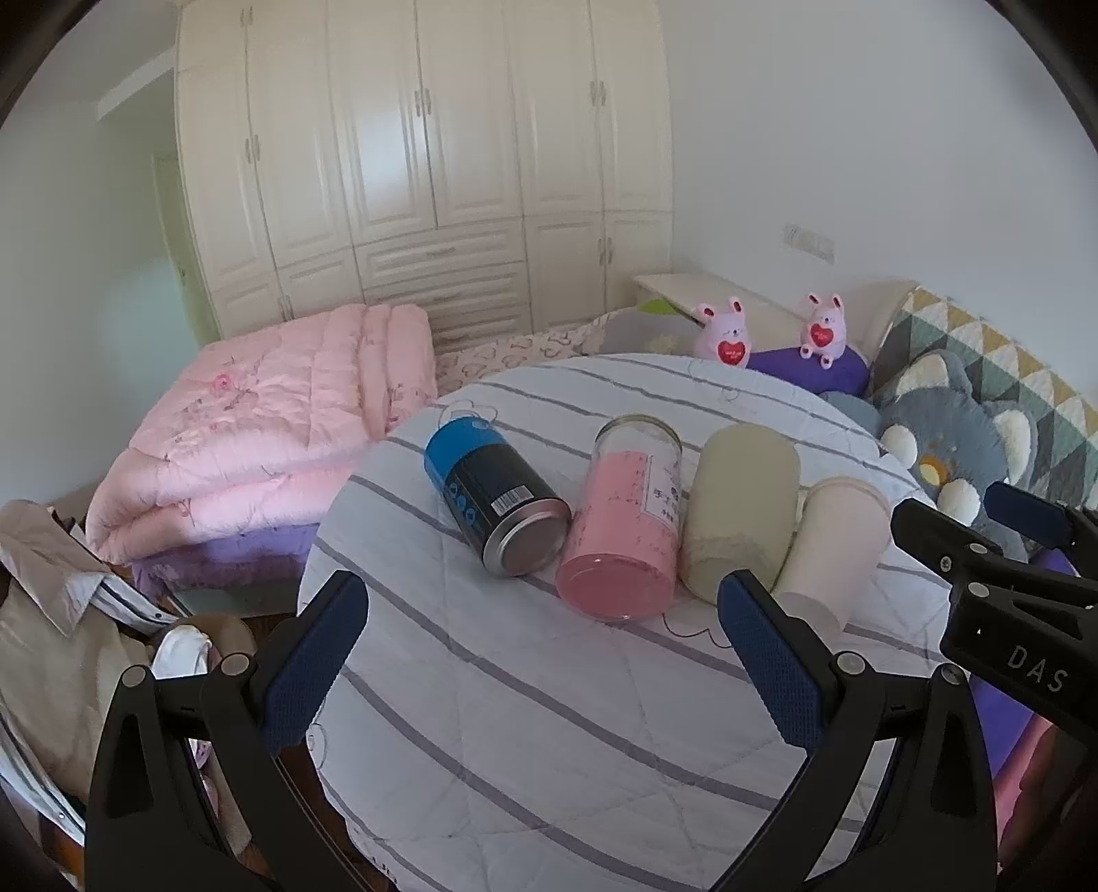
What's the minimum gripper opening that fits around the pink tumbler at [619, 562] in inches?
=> 2.3 inches
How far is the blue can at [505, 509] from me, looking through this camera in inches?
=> 9.6 inches
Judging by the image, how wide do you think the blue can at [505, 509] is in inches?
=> 2.3 inches
